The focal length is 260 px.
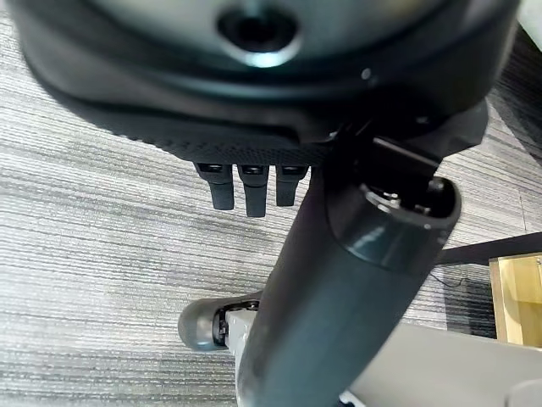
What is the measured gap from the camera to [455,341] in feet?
0.306

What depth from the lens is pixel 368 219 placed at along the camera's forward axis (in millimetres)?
62

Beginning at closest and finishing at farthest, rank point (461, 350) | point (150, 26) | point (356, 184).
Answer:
1. point (150, 26)
2. point (356, 184)
3. point (461, 350)

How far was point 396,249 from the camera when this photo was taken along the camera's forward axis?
6.3 cm

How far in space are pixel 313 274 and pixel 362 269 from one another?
0.050ft

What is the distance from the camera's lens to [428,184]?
0.235ft

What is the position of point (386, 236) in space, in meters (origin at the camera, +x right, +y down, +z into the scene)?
(0.025, 0.006, 0.061)

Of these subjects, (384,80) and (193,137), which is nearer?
(384,80)

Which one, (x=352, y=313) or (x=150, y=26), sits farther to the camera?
(x=352, y=313)

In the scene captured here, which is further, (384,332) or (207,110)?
(384,332)

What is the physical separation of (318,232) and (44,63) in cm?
6.9

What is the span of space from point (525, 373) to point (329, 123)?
0.309ft

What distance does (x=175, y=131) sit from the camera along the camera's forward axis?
0.213ft

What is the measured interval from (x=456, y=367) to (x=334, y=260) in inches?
2.32

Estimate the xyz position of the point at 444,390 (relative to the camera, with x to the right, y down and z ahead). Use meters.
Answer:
(0.045, 0.050, 0.072)

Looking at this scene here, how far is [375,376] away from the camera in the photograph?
85 mm

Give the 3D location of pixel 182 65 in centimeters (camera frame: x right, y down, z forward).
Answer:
(-1.8, -2.7, 4.7)

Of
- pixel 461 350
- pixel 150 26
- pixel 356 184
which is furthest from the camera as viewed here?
pixel 461 350

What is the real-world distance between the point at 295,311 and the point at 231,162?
0.055 meters

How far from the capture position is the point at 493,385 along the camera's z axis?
0.075 meters

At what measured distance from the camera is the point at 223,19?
41mm

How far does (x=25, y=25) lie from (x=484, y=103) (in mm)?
100

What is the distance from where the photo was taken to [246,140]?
7.0cm
